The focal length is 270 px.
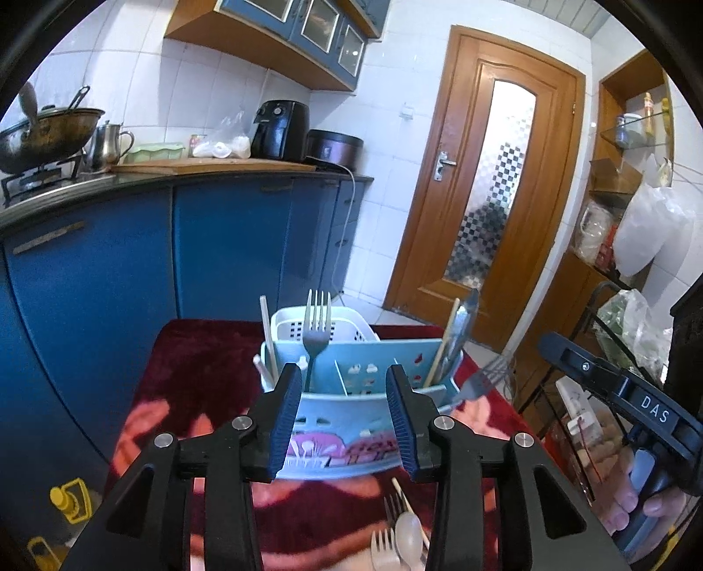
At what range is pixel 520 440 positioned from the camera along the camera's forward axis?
0.204 ft

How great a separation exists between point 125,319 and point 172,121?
0.810 meters

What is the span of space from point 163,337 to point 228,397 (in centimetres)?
17.3

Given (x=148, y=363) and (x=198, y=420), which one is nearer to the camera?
(x=198, y=420)

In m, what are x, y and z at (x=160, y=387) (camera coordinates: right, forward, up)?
(-0.248, 0.288, -0.116)

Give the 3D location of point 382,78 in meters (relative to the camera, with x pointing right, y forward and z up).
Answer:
(0.214, 1.200, 1.319)

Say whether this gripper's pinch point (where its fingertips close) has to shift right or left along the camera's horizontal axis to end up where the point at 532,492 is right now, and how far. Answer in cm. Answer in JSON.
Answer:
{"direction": "right", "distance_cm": 4.7}

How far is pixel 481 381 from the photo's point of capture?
0.718ft

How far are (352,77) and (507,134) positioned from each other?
0.935m

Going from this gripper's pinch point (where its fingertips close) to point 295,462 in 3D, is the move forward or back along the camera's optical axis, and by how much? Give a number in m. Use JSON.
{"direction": "forward", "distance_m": 0.092}

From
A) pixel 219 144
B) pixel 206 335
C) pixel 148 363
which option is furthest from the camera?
pixel 219 144

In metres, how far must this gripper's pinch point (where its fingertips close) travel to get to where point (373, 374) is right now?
0.144

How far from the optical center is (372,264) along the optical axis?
1.707 meters

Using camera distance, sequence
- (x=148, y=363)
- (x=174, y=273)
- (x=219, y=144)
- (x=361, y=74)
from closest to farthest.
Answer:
(x=148, y=363)
(x=174, y=273)
(x=219, y=144)
(x=361, y=74)

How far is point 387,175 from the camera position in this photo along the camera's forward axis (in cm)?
145.4

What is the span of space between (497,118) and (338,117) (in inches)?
37.29

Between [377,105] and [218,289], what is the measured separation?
1.375 m

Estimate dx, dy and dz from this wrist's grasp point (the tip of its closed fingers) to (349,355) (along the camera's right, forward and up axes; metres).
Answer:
(0.003, 0.117, -0.015)

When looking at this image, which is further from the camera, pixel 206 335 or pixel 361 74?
pixel 361 74

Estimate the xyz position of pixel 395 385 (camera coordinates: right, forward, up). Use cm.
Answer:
(1.9, 10.1, -3.3)

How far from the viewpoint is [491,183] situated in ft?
4.105

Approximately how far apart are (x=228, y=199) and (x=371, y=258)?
3.878 ft

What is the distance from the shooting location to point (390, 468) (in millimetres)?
268

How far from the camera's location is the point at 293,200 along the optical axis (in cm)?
88.9

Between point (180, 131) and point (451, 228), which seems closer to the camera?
point (180, 131)

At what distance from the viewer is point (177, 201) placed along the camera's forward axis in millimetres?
469

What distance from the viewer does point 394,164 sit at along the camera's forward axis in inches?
55.65
